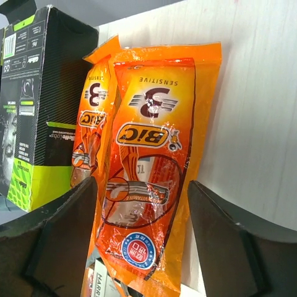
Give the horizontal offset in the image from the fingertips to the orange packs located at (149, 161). 0.6 cm right
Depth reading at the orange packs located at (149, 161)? ~15.4 cm
